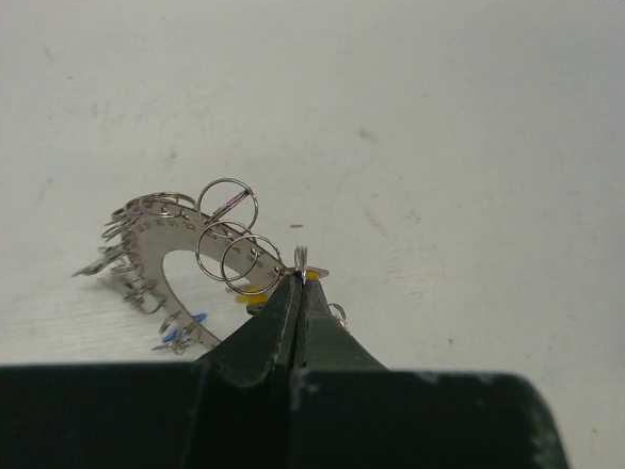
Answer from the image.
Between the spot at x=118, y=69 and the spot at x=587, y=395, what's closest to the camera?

spot at x=118, y=69

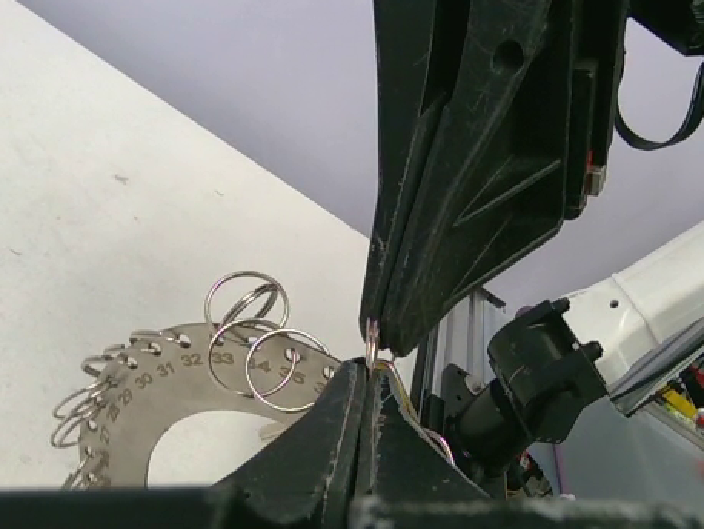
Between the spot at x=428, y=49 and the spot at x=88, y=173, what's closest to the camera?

spot at x=428, y=49

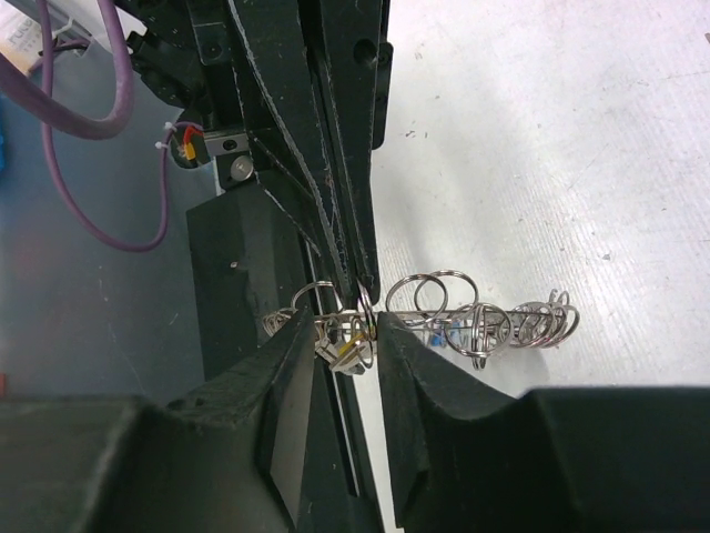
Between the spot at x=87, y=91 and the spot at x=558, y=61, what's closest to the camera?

spot at x=558, y=61

